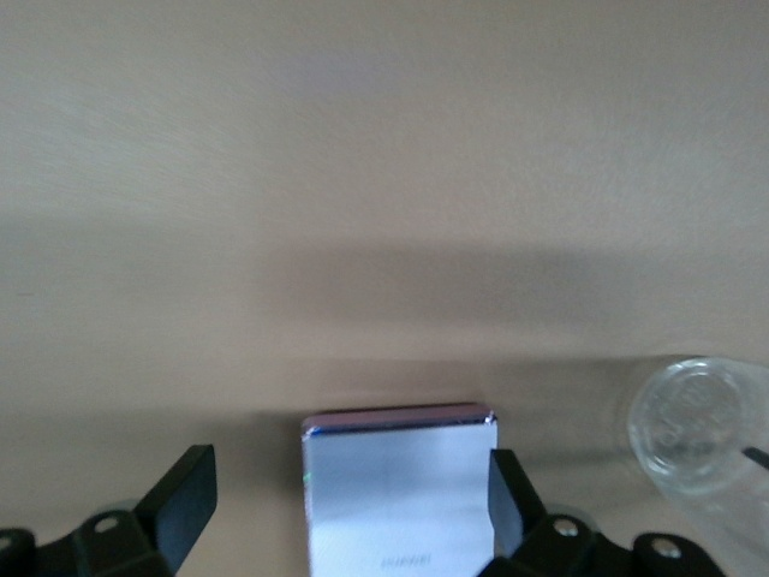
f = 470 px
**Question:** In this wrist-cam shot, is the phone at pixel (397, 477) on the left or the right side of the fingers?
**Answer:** Right

